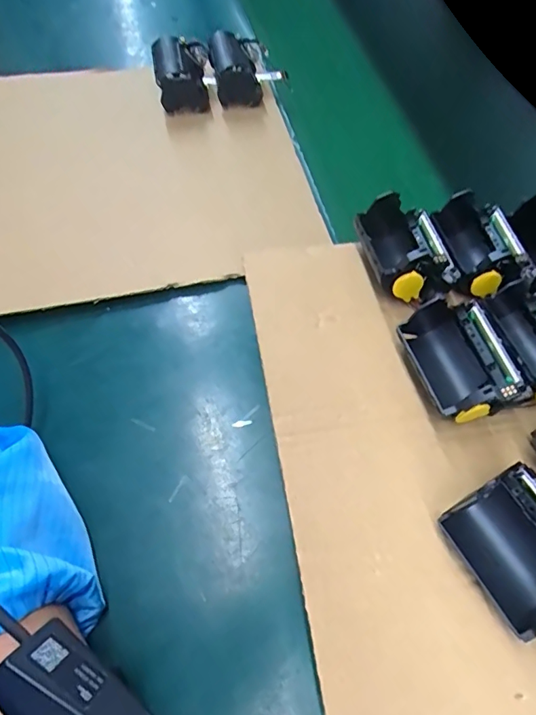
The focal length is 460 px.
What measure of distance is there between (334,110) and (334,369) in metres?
0.334

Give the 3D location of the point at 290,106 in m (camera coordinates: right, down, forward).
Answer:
(0.023, -0.257, 0.473)

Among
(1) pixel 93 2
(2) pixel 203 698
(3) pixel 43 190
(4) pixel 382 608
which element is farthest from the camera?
(1) pixel 93 2

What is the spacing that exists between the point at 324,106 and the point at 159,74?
0.173 metres

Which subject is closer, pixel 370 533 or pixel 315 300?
pixel 370 533

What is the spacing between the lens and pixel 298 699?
0.837ft

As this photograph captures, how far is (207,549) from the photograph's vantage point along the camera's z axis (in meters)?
0.286

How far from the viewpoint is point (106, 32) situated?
518 millimetres

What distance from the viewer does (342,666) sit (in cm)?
21.7

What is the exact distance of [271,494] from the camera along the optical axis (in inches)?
12.03

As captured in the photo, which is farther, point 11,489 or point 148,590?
point 148,590

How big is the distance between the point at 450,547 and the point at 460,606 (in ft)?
0.092

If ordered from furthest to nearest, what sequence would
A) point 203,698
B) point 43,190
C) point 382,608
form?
point 43,190
point 203,698
point 382,608

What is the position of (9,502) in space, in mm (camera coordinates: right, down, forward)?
(-137, 77, 245)

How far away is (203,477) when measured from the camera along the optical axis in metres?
0.308

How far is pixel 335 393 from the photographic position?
28.1 cm

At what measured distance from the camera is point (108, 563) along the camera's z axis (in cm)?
28.4

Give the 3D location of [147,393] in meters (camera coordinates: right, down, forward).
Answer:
(-0.086, 0.026, 0.332)

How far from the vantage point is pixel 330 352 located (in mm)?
294

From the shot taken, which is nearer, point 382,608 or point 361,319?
point 382,608

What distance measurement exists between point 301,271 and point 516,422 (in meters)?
0.169

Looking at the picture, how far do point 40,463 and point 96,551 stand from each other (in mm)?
66

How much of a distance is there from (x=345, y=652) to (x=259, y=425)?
0.147 metres
